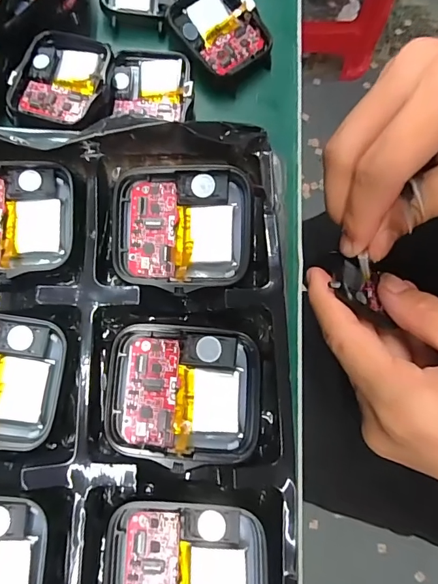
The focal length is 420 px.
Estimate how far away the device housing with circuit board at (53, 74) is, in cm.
17.8
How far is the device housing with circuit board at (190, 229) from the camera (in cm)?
13.1
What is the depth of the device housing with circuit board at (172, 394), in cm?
11.8
